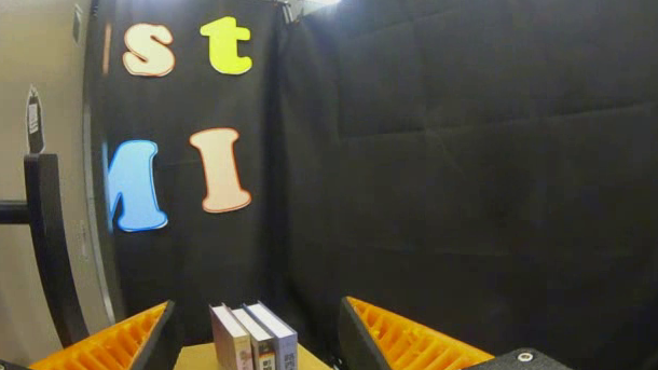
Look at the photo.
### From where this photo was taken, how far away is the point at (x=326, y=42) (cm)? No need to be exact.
The camera is 112 centimeters from the point at (x=326, y=42).

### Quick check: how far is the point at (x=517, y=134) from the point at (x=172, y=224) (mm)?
I'd say 997 millimeters.

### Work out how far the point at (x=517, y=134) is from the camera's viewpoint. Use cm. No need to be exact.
I'd estimate 75 centimeters.

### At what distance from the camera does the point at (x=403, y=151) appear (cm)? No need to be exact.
It's about 95 centimeters away.

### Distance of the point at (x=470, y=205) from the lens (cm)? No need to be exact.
It's roughly 83 centimeters from the lens.

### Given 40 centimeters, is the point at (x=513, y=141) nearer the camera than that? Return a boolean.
False

